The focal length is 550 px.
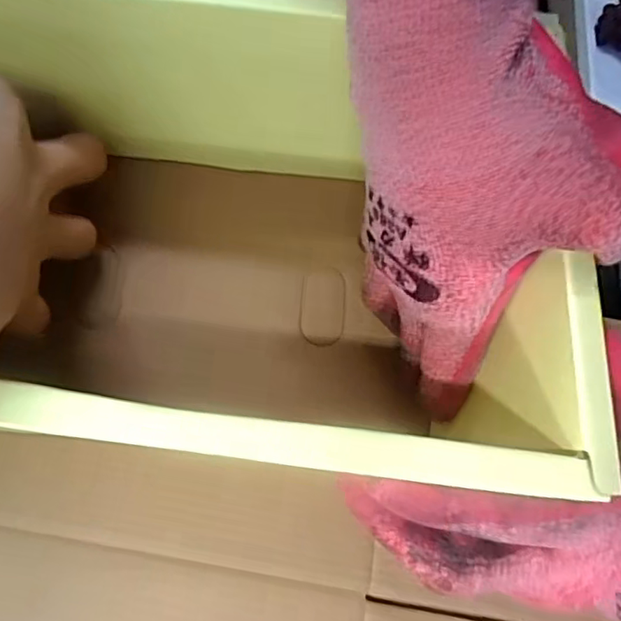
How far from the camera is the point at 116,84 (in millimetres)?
205

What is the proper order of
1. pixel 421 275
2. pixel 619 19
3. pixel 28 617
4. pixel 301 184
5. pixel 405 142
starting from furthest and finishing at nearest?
1. pixel 619 19
2. pixel 301 184
3. pixel 28 617
4. pixel 421 275
5. pixel 405 142

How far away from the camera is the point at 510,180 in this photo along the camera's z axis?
137 mm

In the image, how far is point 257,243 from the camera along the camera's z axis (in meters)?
0.265

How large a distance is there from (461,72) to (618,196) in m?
0.047

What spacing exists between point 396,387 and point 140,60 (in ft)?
0.546

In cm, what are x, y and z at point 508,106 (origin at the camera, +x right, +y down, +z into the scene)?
(4.5, -4.7, 13.0)

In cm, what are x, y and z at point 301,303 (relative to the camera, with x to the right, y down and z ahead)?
(-0.5, -0.3, 25.9)

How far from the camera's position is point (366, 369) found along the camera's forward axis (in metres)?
0.247

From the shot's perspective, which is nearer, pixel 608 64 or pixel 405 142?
pixel 405 142

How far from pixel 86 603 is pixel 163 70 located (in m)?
0.215

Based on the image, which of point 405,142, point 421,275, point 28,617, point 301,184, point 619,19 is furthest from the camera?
point 619,19

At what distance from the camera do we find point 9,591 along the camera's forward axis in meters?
0.213

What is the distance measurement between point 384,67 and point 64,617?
0.233 meters

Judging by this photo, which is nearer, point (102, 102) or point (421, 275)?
point (421, 275)

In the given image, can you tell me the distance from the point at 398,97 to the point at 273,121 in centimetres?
10.5

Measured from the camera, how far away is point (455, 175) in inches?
5.53

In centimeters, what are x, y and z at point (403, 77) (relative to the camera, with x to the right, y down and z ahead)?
(2.2, -5.5, 13.1)

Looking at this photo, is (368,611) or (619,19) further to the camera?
(619,19)

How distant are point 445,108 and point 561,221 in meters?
0.039

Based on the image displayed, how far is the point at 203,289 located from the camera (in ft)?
0.827

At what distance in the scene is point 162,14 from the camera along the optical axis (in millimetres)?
171

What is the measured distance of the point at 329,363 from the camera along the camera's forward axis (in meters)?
0.247
